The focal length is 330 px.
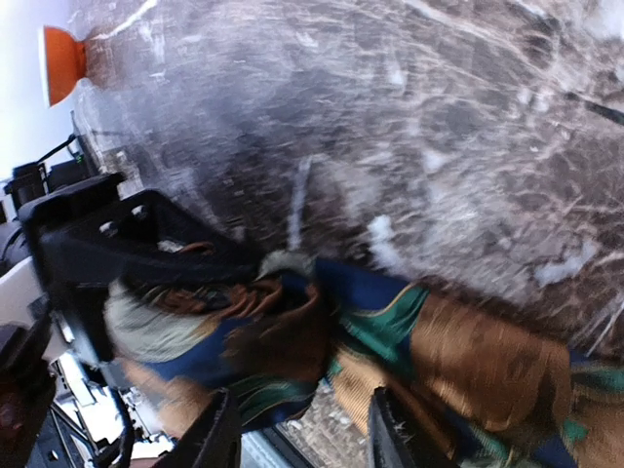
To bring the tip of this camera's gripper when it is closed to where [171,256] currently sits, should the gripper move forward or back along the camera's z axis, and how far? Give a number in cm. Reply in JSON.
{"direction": "forward", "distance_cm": 2.1}

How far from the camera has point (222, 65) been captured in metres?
0.118

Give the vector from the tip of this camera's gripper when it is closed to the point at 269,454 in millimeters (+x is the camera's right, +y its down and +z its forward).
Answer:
(-29, 134, 146)

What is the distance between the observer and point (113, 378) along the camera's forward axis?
12.8cm

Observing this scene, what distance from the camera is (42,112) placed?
1.657ft

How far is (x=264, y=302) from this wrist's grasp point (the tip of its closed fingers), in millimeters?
35

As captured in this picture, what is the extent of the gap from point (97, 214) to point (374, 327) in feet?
0.386

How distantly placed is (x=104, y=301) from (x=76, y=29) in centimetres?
47.5

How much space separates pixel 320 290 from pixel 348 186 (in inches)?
1.38

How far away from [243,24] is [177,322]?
0.100 meters

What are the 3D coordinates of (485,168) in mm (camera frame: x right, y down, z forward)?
(39, -14, 63)

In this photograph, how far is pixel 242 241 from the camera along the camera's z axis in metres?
0.149

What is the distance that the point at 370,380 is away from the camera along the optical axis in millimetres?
99

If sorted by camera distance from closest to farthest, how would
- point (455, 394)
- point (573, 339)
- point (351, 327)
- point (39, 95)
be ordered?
point (573, 339) → point (455, 394) → point (351, 327) → point (39, 95)

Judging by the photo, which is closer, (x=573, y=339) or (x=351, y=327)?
(x=573, y=339)

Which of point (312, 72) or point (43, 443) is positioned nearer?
point (312, 72)

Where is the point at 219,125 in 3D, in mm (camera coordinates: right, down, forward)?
(-35, -46, 132)

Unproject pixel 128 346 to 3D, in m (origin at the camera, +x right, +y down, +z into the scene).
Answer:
(-0.050, 0.032, 0.084)

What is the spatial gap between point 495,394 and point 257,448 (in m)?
0.258

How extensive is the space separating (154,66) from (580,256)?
0.694 feet

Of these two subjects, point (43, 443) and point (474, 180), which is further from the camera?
point (43, 443)

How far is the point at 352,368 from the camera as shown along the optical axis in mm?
104

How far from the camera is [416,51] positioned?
2.52 inches

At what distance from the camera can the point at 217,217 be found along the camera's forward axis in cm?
16.0

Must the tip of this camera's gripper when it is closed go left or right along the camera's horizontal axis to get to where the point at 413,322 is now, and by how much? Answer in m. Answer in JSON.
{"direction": "right", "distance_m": 0.029}

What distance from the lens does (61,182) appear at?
1.349ft

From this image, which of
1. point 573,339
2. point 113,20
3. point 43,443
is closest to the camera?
point 573,339
